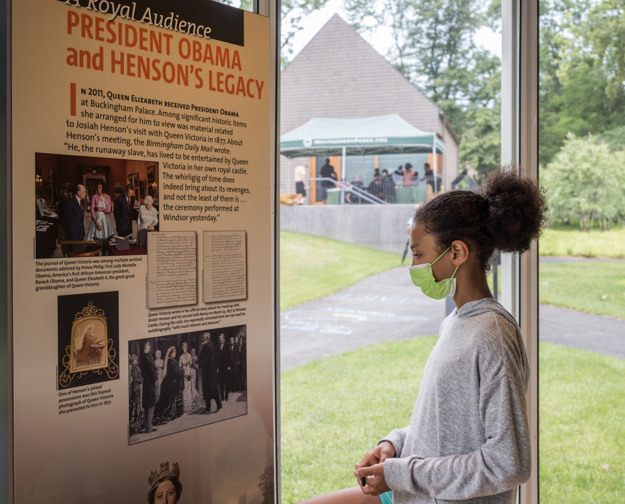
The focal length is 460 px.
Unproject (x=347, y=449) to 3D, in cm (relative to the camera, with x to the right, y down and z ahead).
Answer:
(21, 118, 275)

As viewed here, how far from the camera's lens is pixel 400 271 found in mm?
3207

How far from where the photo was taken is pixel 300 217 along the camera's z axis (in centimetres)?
279

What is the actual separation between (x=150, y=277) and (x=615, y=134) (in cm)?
233

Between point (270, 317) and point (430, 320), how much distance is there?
190cm

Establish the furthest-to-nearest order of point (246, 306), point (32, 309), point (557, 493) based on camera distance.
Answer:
point (557, 493) → point (246, 306) → point (32, 309)

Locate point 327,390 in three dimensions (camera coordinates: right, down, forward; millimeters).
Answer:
(105, 948, 3152)

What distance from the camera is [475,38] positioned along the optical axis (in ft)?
8.41

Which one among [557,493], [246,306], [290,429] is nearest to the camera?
[246,306]

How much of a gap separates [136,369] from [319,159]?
182 cm

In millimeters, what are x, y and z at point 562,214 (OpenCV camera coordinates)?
(1291, -194, 2387)

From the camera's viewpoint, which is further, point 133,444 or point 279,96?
point 279,96

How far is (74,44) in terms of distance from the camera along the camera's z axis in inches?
50.0

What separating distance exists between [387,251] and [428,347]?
28.9 inches

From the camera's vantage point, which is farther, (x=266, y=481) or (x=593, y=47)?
(x=593, y=47)

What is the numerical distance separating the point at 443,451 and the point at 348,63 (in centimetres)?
259

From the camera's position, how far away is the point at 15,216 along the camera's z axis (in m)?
1.18

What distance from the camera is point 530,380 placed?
7.11 feet

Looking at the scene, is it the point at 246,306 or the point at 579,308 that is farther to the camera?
the point at 579,308

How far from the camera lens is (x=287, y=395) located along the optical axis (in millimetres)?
3037

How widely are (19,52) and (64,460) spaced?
42.8 inches

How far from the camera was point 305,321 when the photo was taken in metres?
3.20

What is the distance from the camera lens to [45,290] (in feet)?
4.02
